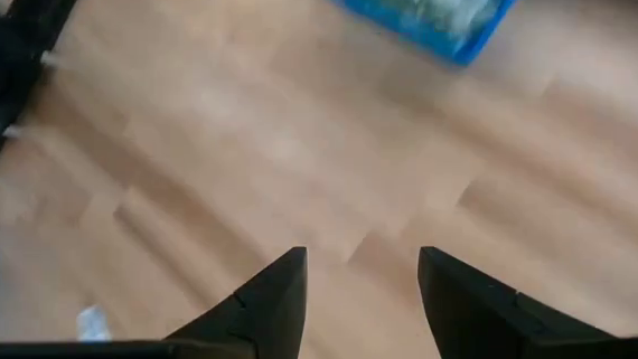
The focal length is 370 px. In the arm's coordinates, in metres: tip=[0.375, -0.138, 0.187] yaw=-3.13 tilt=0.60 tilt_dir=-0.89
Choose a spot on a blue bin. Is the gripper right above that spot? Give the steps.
Blue bin: at (414, 29)
Spot straight below the gripper: (442, 244)
Gap right in the picture ≈ -0.009 m
Gap up in the picture ≈ 0.156 m
Picture right, in the arm's axes = (cos(yaw), sin(yaw)) = (cos(-3.13), sin(-3.13)) = (-1.000, -0.012)
Picture up, in the arm's axes = (-sin(yaw), cos(yaw)) = (0.012, -1.000)
Move = gap right * picture right + gap up * picture up = -0.009 * (-1.000, -0.012) + 0.156 * (0.012, -1.000) = (0.011, -0.156) m
Goal = tip + move = (0.375, -0.138) + (0.011, -0.156) = (0.386, -0.294) m
Length of the move = sqrt(0.011^2 + (-0.156)^2) = 0.156 m
Lined up (within 0.02 m)? 0.156 >= 0.02, so no
